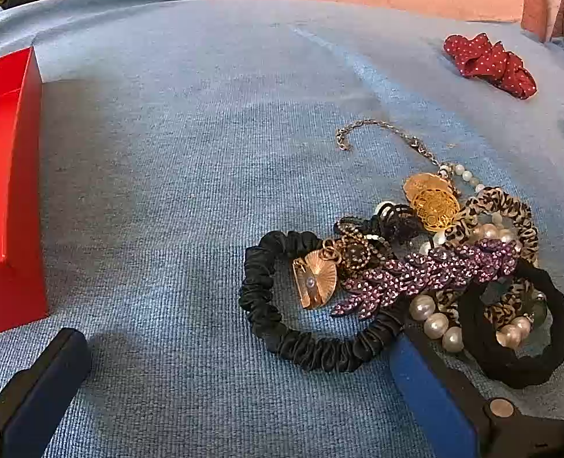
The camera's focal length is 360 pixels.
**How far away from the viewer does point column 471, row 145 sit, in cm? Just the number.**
20.2

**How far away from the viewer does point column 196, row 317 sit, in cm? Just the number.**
11.5

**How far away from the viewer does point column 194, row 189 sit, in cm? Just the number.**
15.8

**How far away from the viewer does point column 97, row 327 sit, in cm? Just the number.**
10.8

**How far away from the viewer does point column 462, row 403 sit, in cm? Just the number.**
6.9

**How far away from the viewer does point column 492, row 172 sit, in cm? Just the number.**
18.4

